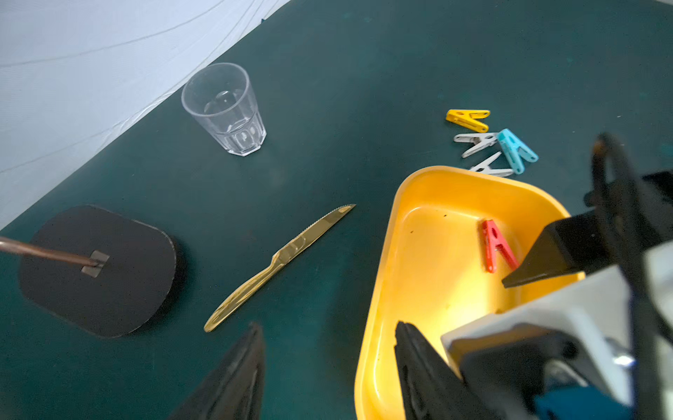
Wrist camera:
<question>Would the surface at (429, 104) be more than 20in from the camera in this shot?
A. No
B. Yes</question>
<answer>A. No</answer>
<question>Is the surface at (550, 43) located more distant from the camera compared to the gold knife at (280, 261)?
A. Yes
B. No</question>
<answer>A. Yes</answer>
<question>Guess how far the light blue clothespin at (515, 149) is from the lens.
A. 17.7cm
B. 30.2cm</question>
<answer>B. 30.2cm</answer>
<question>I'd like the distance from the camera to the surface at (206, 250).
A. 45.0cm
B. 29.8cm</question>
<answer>B. 29.8cm</answer>
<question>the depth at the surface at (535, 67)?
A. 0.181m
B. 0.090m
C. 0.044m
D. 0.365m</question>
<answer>D. 0.365m</answer>
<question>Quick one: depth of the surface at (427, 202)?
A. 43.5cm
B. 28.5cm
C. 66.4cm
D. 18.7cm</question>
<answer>B. 28.5cm</answer>
